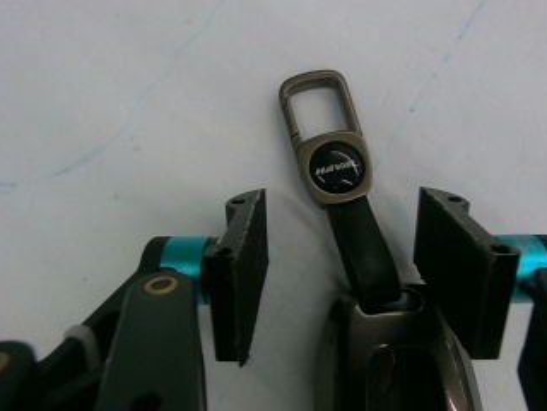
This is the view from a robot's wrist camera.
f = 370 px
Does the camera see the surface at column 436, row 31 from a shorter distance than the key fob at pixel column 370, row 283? no
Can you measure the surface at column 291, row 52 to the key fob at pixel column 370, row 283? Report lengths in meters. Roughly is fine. 0.08 metres
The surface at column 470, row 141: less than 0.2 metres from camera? yes
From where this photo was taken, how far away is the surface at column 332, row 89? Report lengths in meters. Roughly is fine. 0.12 metres
